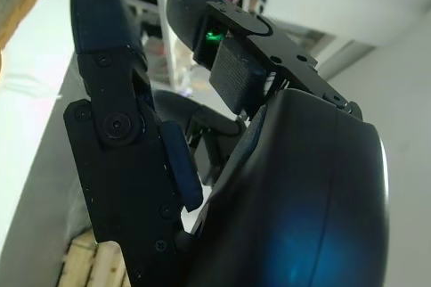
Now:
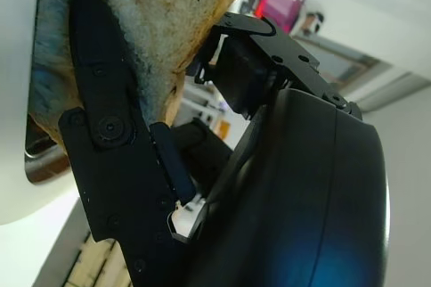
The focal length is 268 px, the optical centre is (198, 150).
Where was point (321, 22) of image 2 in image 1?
[264, 3]
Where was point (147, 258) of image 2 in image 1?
on the gripper
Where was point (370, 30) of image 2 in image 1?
[312, 4]
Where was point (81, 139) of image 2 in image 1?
on the gripper
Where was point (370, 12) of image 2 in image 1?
out of view
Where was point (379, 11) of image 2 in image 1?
out of view
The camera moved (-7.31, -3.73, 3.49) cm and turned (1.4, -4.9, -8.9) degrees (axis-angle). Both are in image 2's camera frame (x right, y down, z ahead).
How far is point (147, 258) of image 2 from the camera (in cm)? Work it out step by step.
Same point in image 1: it moves with the camera, so can't triangulate
Depth by eye ≈ 7.1 cm
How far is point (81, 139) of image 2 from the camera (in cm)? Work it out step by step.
Same point in image 1: it moves with the camera, so can't triangulate
Depth by eye ≈ 7.4 cm
